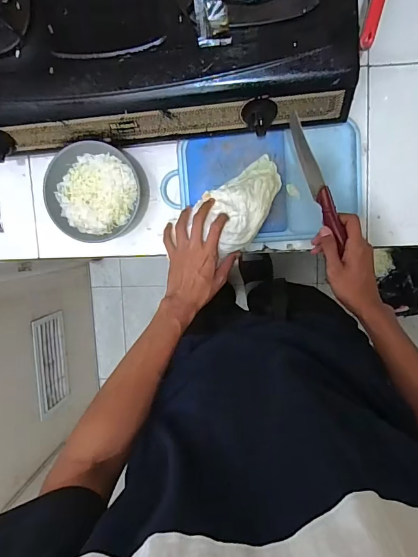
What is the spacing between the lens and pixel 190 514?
263 millimetres

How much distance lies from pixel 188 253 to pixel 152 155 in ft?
0.728

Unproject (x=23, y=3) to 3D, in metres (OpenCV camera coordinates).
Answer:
(-0.261, -0.387, 0.543)

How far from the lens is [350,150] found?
24.69 inches

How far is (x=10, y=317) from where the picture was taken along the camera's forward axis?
1059 millimetres

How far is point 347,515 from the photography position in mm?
221

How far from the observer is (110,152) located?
0.632m

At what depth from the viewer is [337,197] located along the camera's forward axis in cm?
65.1

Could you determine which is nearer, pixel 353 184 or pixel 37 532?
pixel 37 532

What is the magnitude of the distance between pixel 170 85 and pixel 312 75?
20.1cm

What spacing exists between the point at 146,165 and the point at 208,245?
22.5 cm

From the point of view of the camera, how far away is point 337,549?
20.8 cm

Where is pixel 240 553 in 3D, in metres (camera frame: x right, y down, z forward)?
(0.020, 0.169, 0.232)

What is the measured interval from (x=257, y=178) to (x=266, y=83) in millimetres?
138

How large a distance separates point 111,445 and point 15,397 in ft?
2.715

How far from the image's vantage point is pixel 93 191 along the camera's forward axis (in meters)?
0.662

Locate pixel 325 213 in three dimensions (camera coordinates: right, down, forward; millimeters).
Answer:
(168, -94, 545)

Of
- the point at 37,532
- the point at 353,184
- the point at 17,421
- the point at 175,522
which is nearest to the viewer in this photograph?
the point at 175,522

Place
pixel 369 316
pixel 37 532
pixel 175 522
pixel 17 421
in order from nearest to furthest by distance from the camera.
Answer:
pixel 175 522 → pixel 37 532 → pixel 369 316 → pixel 17 421

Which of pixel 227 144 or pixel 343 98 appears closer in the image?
pixel 343 98

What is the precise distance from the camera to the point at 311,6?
50.1 cm

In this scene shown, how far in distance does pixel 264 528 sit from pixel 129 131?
21.94 inches

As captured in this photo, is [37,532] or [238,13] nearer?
[37,532]
